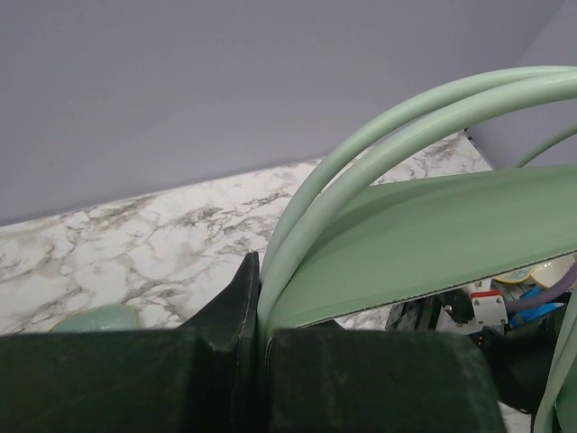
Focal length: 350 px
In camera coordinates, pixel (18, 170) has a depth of 22 inches.
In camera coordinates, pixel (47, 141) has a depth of 21 inches.
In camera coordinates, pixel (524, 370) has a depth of 10 inches.
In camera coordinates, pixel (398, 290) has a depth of 3 inches.
